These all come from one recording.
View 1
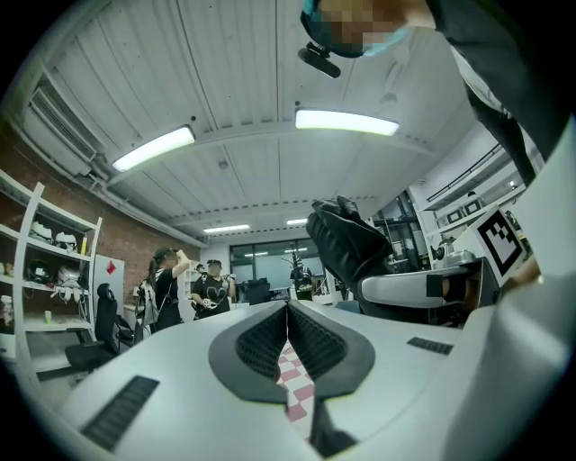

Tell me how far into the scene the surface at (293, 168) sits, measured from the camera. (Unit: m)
~2.21 metres
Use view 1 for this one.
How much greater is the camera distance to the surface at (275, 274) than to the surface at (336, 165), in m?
~2.52 metres
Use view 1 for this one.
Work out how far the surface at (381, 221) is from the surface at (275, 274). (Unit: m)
~5.07 metres
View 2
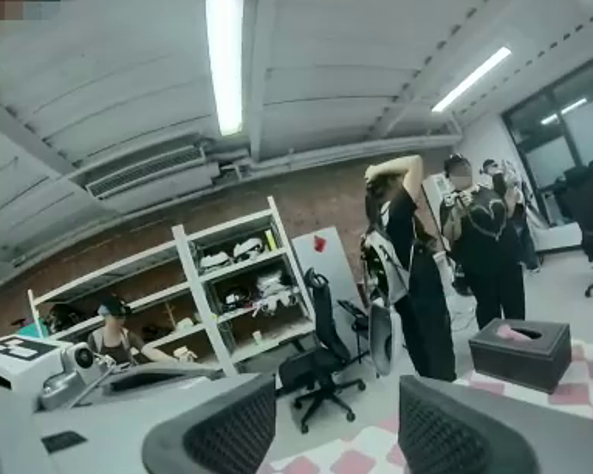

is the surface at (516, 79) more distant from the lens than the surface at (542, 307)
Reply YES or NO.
YES
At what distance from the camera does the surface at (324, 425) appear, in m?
~1.54 metres
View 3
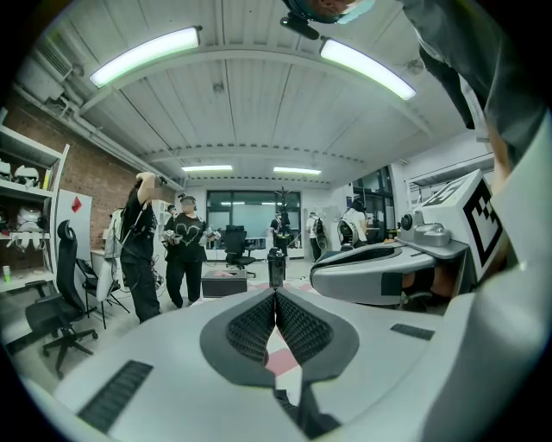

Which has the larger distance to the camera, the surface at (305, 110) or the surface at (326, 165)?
The surface at (326, 165)
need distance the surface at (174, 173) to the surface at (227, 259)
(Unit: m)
~3.24 metres
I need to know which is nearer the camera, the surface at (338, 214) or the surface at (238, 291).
The surface at (238, 291)
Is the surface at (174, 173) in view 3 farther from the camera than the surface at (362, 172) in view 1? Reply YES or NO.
YES
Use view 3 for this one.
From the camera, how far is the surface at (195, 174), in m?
~3.76 metres
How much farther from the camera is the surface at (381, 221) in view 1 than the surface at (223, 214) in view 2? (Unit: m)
2.25 metres
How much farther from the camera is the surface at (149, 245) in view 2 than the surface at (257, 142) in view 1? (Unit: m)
1.30 metres
